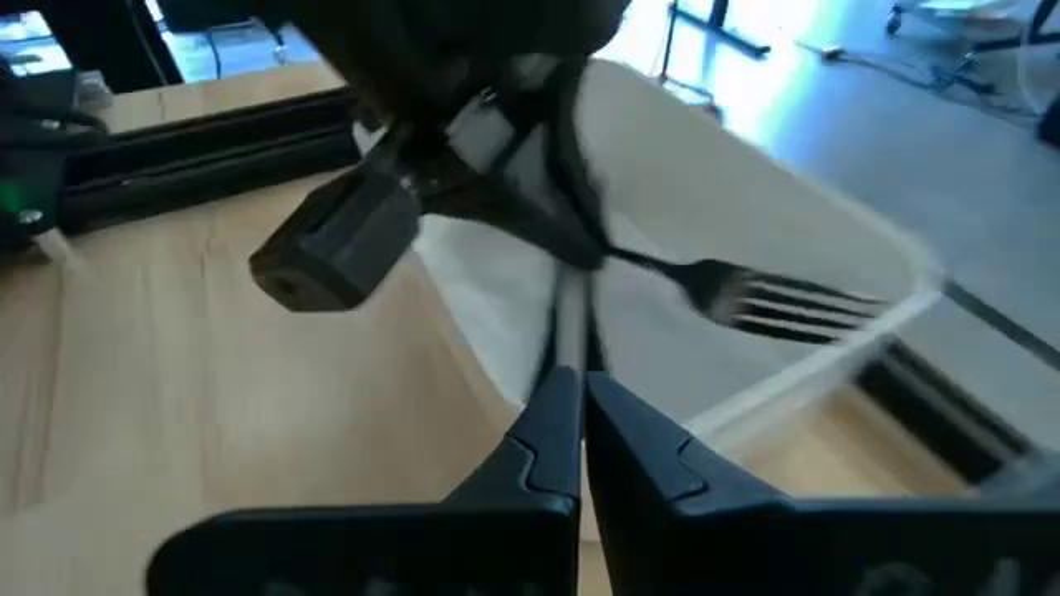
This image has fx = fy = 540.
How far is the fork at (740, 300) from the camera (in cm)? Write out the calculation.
Actual size: about 2.4 cm
Endpoints: (734, 327), (748, 269)
Apparent size = sqrt((748 - 734)^2 + (327 - 269)^2) = 60 px
Depth = focal length * actual size / apparent size = 540 * 2.4 / 60 = 21.6 cm
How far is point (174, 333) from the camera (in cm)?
25.1
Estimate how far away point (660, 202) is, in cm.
28.3
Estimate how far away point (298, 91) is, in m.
0.402
